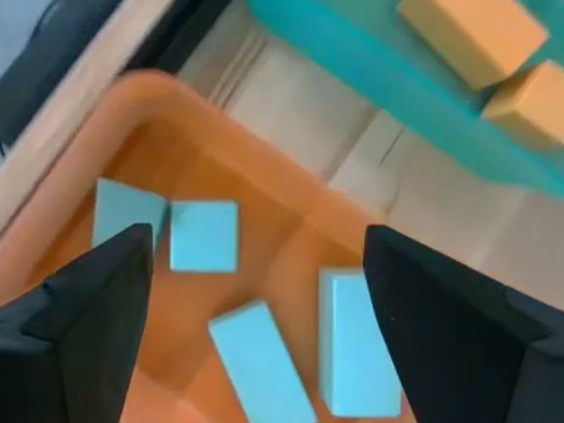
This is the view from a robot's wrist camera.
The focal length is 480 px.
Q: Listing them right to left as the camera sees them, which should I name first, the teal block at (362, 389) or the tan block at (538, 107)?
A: the tan block
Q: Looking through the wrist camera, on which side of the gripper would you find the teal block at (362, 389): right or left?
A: right
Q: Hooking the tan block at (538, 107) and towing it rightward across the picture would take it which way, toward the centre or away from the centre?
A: away from the centre
